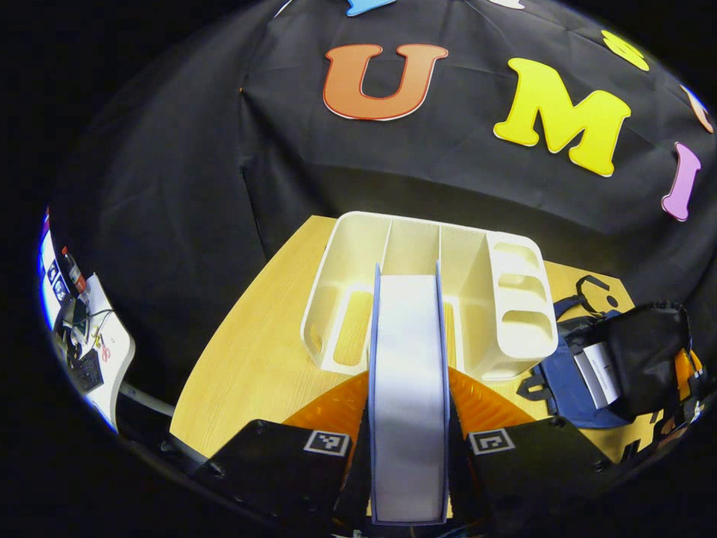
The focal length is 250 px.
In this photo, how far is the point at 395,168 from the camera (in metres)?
0.559

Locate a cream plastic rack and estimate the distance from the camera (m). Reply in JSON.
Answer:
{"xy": [470, 281], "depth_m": 0.419}

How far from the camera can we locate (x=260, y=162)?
0.674 metres

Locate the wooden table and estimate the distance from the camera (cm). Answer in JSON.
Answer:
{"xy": [256, 366], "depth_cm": 38.7}

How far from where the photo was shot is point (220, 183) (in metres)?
0.664

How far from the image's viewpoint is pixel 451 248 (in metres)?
0.395

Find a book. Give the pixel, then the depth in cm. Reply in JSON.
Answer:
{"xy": [408, 388], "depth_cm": 10.2}

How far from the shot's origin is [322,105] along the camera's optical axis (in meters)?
0.500

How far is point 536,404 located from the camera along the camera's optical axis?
10.80 inches

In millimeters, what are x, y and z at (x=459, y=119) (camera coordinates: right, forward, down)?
(212, 423, -402)

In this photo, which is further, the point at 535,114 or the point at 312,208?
the point at 312,208

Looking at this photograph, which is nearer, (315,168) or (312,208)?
(315,168)

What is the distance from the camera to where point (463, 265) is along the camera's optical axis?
41.7cm

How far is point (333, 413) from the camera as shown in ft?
0.290

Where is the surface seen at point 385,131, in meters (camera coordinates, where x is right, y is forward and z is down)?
(0.047, 0.505, -0.386)

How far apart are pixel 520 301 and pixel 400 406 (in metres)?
0.299

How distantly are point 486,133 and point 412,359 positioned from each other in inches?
22.69

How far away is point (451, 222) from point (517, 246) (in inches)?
11.24

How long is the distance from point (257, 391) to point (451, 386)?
1.251 ft

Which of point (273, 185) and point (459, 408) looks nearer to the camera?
point (459, 408)
